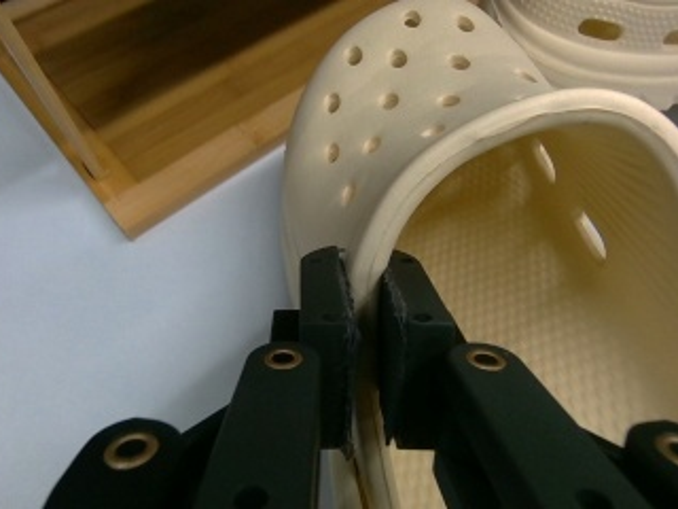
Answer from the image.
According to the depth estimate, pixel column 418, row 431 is 7.8cm from the camera.
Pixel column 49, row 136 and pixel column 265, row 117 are 12.0cm apart.
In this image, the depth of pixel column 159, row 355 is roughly 18.4cm.
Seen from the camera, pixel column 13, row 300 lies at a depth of 19.5cm.
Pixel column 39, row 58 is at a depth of 27.4cm.
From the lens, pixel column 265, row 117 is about 24.3cm away.
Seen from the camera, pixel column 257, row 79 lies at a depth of 26.4cm.
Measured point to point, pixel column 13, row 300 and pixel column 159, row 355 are 7.5cm apart.
